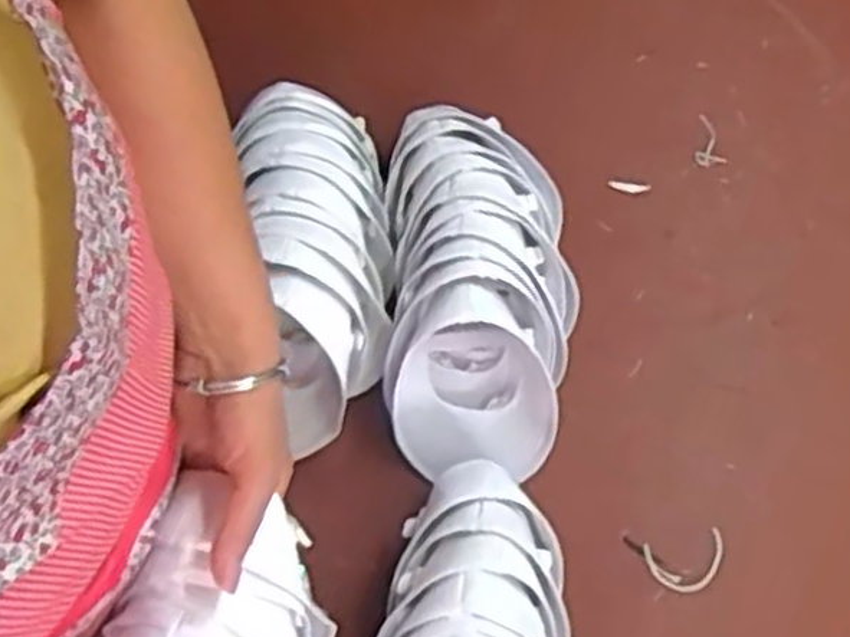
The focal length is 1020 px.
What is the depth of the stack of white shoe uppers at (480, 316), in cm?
76.7
